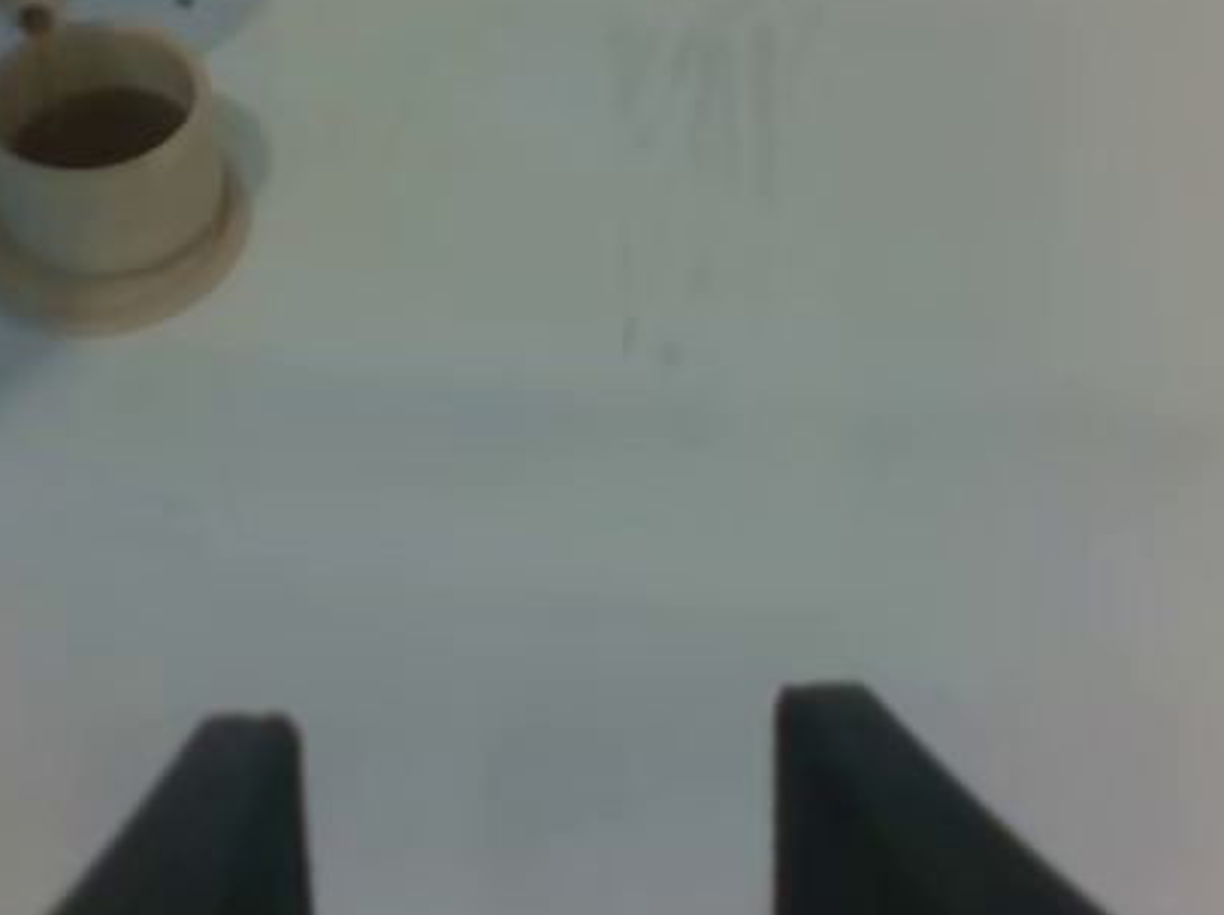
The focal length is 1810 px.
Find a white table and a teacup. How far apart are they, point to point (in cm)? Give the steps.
White table: at (844, 197), depth: about 46.7 cm
Teacup: at (92, 158), depth: about 44.1 cm
Difference in the image plane: about 18.8 cm
Depth difference = 46.7 - 44.1 = 2.6 cm
Total distance = sqrt(difference in the image plane^2 + depth difference^2) = sqrt(18.8^2 + 2.6^2) = 19.0 cm
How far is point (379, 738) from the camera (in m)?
0.373
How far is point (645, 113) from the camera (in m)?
0.489
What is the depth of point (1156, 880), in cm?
35.1
